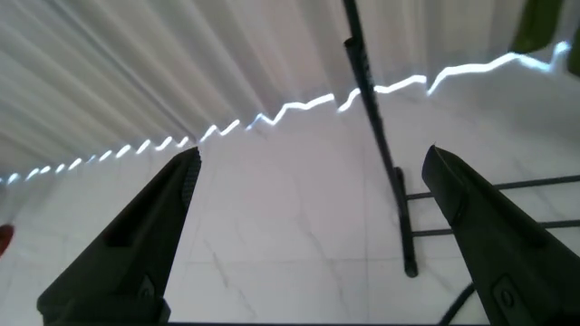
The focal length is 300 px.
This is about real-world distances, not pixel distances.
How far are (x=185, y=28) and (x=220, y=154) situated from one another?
68.2cm

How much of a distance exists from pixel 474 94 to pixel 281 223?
97.1 cm

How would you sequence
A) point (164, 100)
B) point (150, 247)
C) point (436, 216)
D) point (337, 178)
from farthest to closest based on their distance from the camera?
point (164, 100), point (337, 178), point (436, 216), point (150, 247)

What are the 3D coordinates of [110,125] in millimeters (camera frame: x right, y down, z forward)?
(-1132, -244, 1842)

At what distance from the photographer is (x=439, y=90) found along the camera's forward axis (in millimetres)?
1295

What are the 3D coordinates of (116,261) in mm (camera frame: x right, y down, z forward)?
(-82, 46, 138)

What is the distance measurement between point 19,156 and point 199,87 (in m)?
1.804

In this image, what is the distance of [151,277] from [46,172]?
2.971 m

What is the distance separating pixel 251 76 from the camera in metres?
1.429

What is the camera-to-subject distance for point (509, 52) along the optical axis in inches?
47.35

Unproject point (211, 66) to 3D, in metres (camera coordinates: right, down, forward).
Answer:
(-0.367, -0.462, 1.388)

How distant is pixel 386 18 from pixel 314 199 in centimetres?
78.6

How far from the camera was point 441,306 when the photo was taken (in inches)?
34.41

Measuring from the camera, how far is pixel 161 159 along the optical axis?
1832 mm

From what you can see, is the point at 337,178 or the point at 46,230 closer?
the point at 337,178

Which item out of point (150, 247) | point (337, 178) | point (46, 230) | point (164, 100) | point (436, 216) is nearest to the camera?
point (150, 247)

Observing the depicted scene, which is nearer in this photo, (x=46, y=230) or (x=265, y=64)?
(x=265, y=64)

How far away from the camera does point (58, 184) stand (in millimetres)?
2233

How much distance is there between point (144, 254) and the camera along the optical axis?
150 millimetres

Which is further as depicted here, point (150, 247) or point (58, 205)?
point (58, 205)

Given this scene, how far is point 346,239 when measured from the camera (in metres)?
1.103

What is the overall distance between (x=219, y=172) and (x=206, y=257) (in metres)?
0.471

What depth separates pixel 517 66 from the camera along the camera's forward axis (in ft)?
3.922
